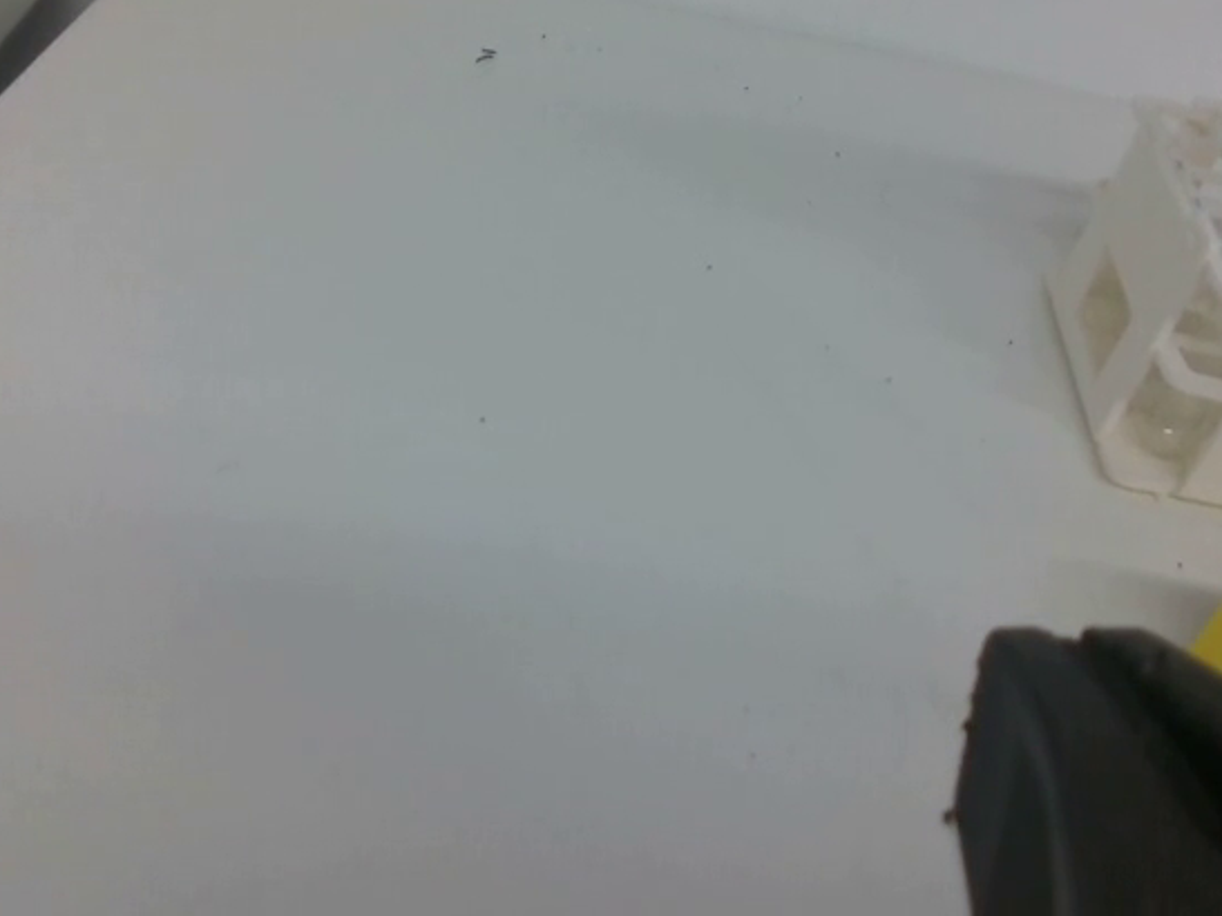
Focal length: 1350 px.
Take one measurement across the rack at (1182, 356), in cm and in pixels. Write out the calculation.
Physical size ≈ 12.9 cm
Edge pixels: (1165, 103), (1165, 494)
Apparent size = 494 - 103 = 391 px
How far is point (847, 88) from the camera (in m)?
0.597
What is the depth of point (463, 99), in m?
0.538
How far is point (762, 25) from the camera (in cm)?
64.5
